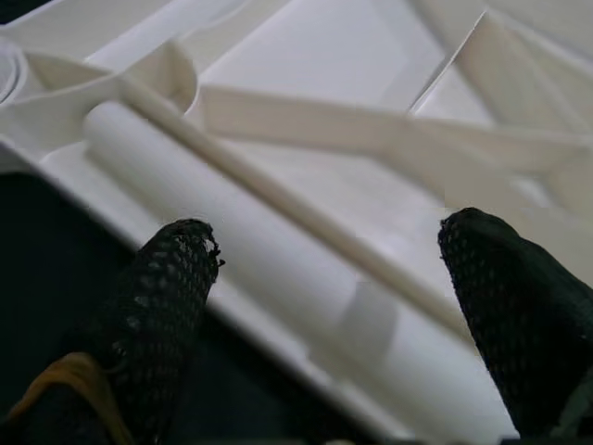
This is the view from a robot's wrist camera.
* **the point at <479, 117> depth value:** 0.211 meters
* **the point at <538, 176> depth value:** 0.193 meters
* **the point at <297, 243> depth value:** 0.137 meters
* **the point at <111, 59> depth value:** 0.185 meters
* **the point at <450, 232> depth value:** 0.092 meters
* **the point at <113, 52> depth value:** 0.187 meters
